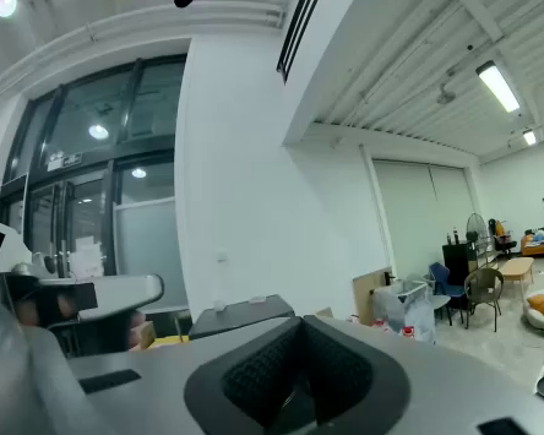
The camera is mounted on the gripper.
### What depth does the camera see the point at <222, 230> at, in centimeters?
approx. 175.8 cm

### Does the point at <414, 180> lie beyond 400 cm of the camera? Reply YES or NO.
NO

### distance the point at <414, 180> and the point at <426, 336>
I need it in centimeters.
approx. 247.3 cm

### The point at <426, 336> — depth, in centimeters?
approx. 132.1 cm

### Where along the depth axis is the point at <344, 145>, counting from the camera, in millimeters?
approx. 2222 mm

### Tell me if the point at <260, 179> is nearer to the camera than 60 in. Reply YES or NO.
NO

